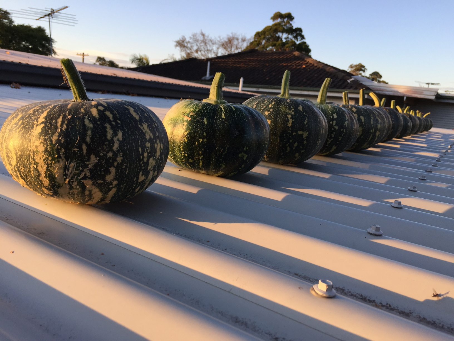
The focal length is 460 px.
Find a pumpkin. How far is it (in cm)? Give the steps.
Position in the image: (216, 134)
Edge pixels: (162, 122), (268, 144)
Span in pixels = √((268 - 162)² + (144 - 122)²) = 108 px
Physical span ≈ 22.5 cm
Distance from the camera = focal length × physical span / span in pixels = 460 × 22.5 / 108 = 95.8 cm
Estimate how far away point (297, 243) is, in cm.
83.6
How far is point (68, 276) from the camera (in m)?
0.789
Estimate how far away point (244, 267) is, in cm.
80.3
